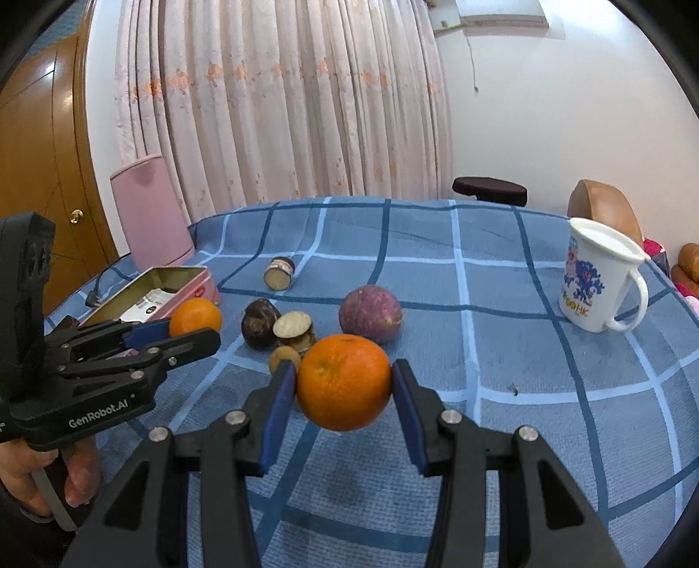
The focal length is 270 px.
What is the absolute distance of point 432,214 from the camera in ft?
1.209

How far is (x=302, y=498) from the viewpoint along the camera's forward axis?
12.1cm

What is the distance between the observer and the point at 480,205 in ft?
1.150

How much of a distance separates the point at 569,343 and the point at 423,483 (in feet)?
0.622

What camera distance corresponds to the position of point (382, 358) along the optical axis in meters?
0.114

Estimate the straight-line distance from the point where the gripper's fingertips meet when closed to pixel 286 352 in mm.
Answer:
82

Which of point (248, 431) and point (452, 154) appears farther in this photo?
point (452, 154)

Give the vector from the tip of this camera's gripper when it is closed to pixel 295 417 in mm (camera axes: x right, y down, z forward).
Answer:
(-33, 45, 43)

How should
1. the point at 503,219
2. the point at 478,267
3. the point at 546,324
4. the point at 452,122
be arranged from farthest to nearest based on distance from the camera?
the point at 452,122, the point at 503,219, the point at 478,267, the point at 546,324

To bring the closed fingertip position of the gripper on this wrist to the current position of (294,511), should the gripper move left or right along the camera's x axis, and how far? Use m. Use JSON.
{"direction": "left", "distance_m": 0.027}

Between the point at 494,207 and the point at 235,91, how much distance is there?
3.918 ft

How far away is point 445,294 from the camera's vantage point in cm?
26.9

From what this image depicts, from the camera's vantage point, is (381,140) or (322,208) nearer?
(322,208)

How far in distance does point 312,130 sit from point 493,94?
5.713 feet

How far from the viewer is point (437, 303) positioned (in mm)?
258

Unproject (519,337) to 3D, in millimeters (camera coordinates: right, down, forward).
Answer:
(162, 34, 202)

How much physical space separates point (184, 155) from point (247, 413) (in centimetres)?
117.5

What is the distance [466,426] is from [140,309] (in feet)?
1.374

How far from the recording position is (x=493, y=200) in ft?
5.354

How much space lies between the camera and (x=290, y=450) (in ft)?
0.491

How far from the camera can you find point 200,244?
1.667 ft

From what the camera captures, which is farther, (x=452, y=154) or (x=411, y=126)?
(x=452, y=154)

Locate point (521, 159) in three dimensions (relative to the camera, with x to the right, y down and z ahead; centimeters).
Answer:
(157.4, -121.9, 170.1)

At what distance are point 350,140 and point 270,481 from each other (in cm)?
158.6

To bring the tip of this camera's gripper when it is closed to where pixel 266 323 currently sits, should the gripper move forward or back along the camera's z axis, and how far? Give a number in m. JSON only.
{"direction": "forward", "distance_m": 0.095}

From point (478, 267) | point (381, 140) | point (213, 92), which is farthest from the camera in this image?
point (381, 140)

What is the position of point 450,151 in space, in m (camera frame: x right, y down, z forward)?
(1.000, -1.360, 2.039)
